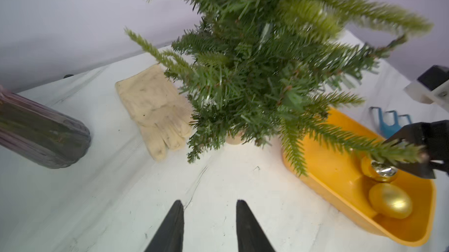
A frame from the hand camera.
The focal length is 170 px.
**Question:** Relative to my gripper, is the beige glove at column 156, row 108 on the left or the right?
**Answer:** That's left.

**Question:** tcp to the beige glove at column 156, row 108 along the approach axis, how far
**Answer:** 32.5 cm forward.

